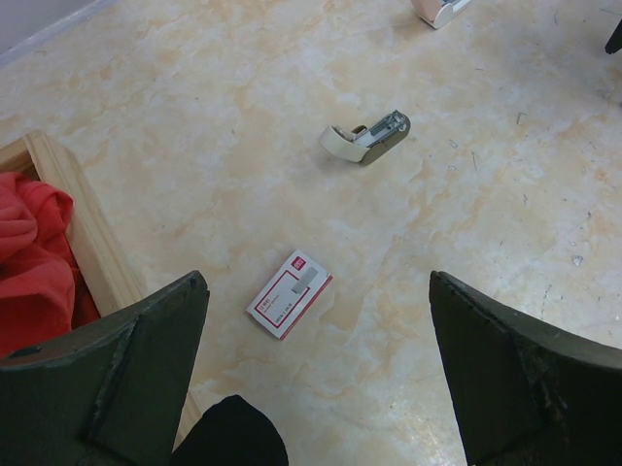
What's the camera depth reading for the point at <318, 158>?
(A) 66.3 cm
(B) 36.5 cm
B

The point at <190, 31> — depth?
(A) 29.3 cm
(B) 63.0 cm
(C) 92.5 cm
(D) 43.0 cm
D

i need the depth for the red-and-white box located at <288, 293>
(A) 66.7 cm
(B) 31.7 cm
B

